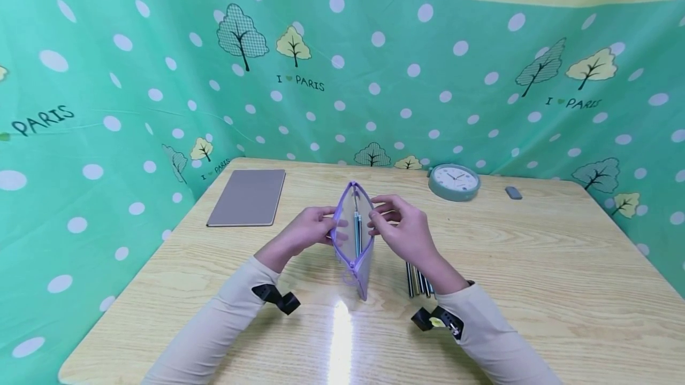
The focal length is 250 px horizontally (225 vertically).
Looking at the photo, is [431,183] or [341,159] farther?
[341,159]

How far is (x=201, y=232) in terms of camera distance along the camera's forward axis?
0.55m

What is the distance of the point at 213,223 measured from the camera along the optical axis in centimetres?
55.8

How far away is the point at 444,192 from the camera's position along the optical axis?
629mm

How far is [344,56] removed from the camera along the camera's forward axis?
0.51 m

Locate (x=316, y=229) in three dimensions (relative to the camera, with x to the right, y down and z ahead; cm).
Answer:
(-4.6, 6.3, 38.7)

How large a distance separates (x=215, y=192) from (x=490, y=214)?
0.68 meters

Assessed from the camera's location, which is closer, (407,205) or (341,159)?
(407,205)

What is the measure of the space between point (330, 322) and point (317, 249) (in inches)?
6.24

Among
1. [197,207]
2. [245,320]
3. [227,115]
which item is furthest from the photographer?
[227,115]

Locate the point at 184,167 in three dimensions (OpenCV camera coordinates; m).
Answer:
(-0.407, -0.069, 0.626)

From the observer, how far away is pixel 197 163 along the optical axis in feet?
2.19

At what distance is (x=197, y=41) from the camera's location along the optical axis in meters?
0.53

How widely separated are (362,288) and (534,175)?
61.9 cm

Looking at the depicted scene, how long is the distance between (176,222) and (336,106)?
46.8 cm

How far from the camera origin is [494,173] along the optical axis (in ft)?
2.30

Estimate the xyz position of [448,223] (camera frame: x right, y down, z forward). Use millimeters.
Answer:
(235, 78, 575)

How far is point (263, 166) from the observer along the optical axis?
2.373ft

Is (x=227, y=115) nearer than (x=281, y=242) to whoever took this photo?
No

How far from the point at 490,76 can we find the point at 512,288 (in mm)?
454

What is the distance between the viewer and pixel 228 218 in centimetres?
56.6

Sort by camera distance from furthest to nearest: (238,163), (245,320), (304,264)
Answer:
(238,163) → (304,264) → (245,320)

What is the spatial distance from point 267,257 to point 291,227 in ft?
0.19
